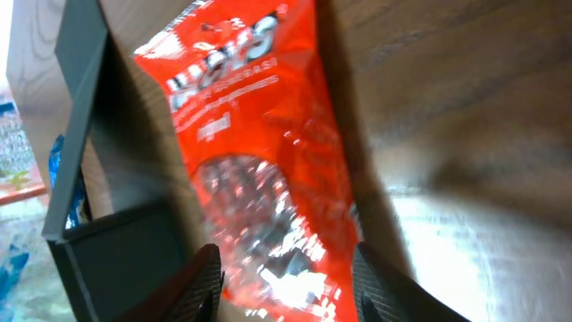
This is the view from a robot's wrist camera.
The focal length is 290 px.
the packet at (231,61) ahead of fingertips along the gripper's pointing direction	6.4 cm.
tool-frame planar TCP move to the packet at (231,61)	2.4 cm left, 5.7 cm up.
